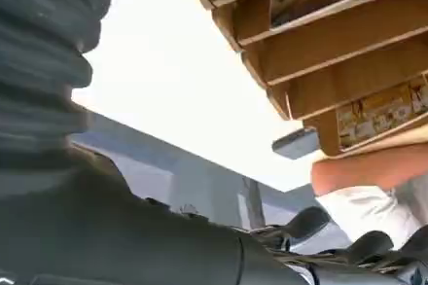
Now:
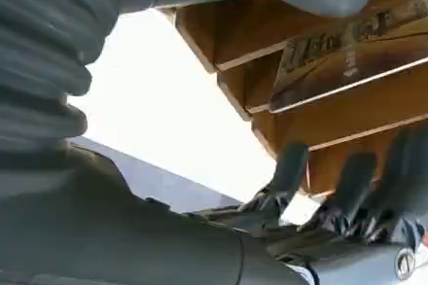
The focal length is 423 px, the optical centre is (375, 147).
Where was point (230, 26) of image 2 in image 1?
out of view
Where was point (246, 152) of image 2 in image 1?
[213, 107]
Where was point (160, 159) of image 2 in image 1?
[130, 117]
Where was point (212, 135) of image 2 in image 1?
[181, 91]
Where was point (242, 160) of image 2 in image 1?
[209, 116]
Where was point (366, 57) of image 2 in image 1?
out of view
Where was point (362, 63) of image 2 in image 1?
out of view
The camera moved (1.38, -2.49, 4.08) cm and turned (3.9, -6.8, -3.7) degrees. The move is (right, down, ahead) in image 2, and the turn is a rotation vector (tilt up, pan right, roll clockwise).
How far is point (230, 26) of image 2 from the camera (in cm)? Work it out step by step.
In image 1: out of view, so can't triangulate
Depth ≈ 16.3 cm
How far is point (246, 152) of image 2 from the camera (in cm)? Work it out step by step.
In image 1: (213, 107)
Lens distortion: small
Corrected for the turn = (213, 107) rotated by (-3.9, 6.8, 3.7) degrees = (271, 129)
Parallax in x = 271 - 246 = 25 px
Pixels from centre = 271 - 375 = -104 px
Depth = (focal length × move right - pixels from centre × move ahead) / parallax = (423 × 1.38 - (-104) × 4.08) / 25 = (583.74 - (-424.32)) / 25 = 1008.06 / 25 = 40.3 cm
